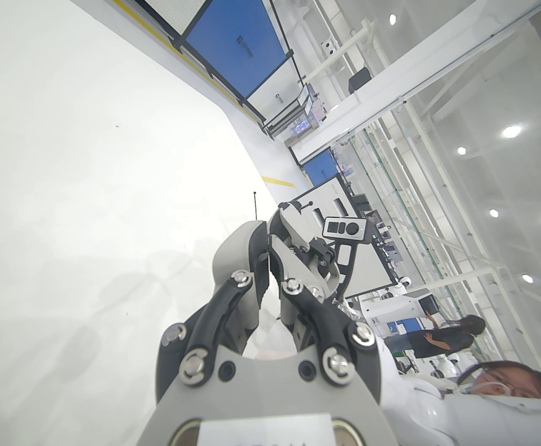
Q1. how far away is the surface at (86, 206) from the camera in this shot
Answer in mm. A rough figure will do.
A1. about 177 mm

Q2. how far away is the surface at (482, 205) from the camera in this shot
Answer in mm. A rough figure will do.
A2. about 3272 mm

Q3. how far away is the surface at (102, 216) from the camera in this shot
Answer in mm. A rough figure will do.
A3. about 185 mm

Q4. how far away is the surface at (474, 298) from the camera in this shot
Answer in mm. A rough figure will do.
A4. about 3894 mm

